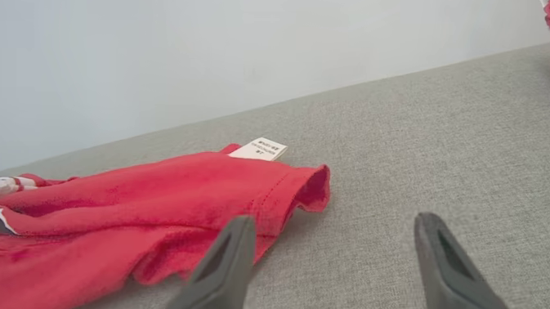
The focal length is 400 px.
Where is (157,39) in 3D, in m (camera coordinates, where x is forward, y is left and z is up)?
(0.624, 0.159, 0.157)

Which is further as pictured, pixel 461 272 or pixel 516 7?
pixel 516 7

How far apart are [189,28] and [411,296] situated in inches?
20.97

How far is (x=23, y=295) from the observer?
227mm

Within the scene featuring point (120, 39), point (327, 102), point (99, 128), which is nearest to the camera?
point (327, 102)

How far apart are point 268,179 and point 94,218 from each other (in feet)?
0.332

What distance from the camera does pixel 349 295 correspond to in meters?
0.180

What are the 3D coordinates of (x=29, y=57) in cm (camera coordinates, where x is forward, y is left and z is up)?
(65.9, 34.5, 13.4)

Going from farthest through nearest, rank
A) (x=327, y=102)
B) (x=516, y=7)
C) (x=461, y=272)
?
1. (x=516, y=7)
2. (x=327, y=102)
3. (x=461, y=272)

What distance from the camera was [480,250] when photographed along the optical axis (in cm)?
17.7

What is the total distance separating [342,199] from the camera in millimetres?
243

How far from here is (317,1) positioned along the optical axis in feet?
1.881

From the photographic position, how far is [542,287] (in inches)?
5.90

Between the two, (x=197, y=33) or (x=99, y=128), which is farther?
(x=99, y=128)

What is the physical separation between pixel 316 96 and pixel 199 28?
0.845 ft

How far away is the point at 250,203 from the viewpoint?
8.17 inches

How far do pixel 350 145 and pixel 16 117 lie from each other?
606 mm

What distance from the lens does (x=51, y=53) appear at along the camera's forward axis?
2.139 feet

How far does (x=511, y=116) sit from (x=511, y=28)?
35.6 centimetres

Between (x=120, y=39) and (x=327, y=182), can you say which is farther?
(x=120, y=39)

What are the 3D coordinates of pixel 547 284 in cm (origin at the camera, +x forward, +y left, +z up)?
(15.0, -11.9, -5.6)

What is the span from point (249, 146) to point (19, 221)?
14.6 centimetres

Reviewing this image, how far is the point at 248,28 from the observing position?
0.601 meters
